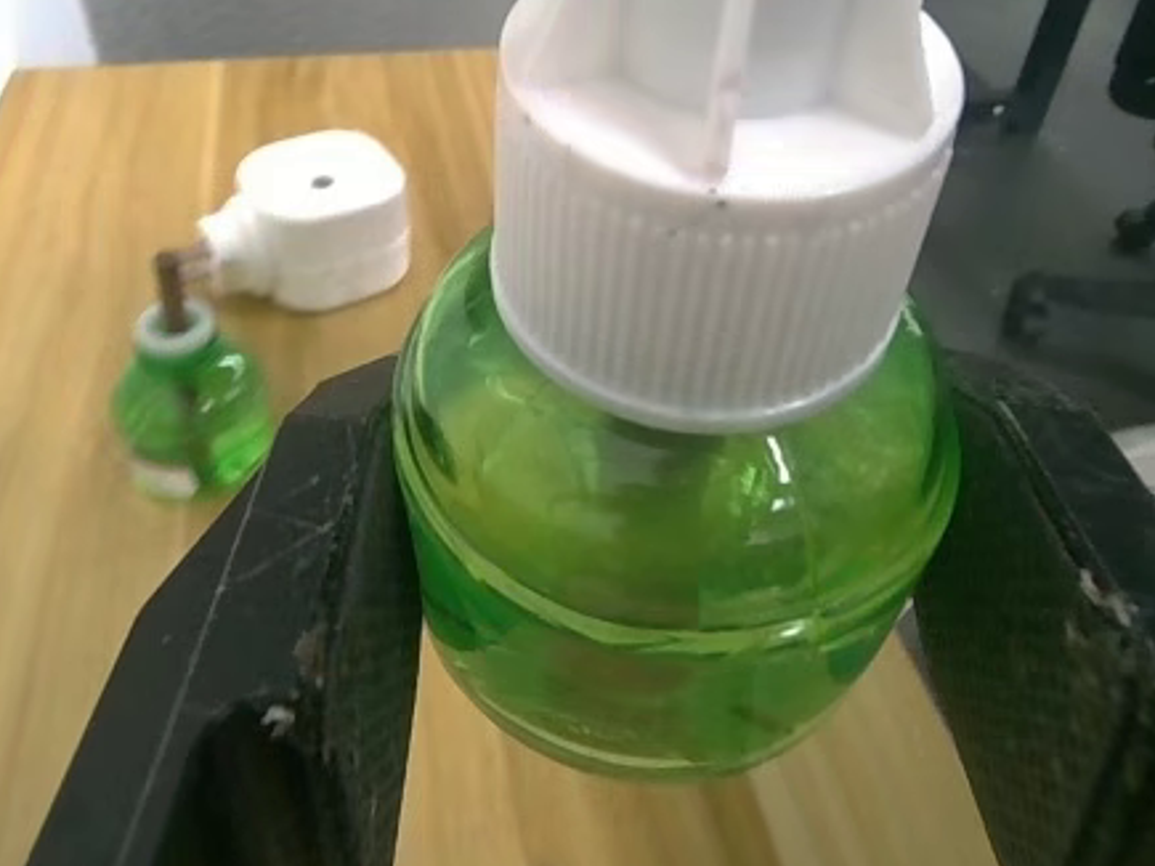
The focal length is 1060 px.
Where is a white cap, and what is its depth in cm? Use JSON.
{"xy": [734, 91], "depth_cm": 5.5}
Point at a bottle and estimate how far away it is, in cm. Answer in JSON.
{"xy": [681, 450], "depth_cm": 6.4}
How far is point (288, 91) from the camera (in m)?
0.503
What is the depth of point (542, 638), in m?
0.069
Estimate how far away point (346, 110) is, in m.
0.489
